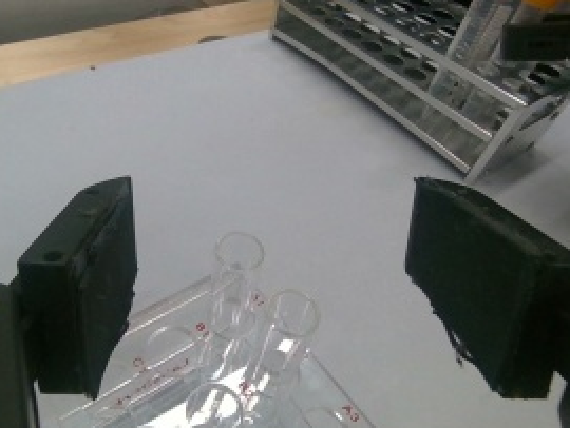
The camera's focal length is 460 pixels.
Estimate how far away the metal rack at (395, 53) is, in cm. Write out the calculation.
Physical size ≈ 25.2 cm
Opposite edges: (279, 0), (543, 133)
Size in the image = √((543 - 279)² + (133 - 0)²) = 296 px
Depth = focal length · physical size / size in the image = 460 · 25.2 / 296 = 39.2 cm
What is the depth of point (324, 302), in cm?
25.4
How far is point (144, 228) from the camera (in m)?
0.275
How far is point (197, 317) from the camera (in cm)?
16.0
